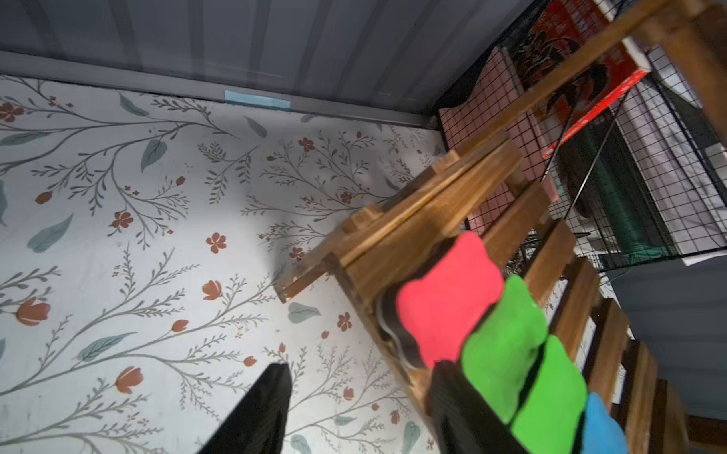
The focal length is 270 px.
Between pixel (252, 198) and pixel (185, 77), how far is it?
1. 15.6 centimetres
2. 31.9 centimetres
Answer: 1.
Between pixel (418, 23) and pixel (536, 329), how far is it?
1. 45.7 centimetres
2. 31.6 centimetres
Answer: 2.
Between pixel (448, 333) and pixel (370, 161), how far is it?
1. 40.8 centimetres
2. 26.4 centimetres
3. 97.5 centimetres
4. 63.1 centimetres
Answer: 2.
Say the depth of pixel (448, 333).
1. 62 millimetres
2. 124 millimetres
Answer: 2.
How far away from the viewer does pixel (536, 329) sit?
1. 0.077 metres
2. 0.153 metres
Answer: 2.
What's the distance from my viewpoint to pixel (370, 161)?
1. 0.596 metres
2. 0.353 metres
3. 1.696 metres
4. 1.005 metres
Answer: 2.
